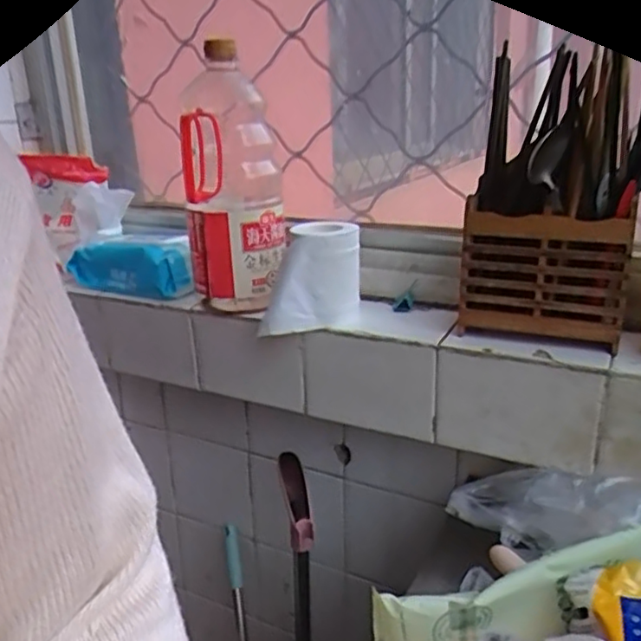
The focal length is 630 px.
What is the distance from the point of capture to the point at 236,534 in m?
0.973

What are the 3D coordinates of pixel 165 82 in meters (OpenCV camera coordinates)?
(-0.233, -0.356, 0.947)

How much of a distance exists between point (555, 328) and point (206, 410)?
522mm

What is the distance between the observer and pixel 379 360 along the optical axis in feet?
2.133

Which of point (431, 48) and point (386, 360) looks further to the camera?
point (431, 48)

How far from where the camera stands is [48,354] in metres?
0.227

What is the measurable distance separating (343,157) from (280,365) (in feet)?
4.868

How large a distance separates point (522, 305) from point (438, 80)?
231.0 cm

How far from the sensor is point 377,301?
73.5cm

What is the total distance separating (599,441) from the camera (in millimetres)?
574

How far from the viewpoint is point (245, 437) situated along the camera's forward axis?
907 millimetres

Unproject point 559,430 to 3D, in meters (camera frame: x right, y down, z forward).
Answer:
(0.222, 0.102, 0.588)

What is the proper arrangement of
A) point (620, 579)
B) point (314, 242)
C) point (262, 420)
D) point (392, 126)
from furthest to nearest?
1. point (392, 126)
2. point (262, 420)
3. point (314, 242)
4. point (620, 579)

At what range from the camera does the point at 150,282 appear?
778 mm

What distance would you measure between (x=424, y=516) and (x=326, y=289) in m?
0.337

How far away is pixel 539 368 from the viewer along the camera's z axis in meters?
0.581

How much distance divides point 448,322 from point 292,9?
0.459 m

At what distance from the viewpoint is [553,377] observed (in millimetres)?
577

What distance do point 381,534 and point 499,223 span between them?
0.469 metres

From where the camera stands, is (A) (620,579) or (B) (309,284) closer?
(A) (620,579)

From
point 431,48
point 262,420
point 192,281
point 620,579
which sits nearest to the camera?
point 620,579

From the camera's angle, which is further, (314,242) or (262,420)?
(262,420)

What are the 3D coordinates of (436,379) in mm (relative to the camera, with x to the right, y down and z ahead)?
(114, 59, 625)
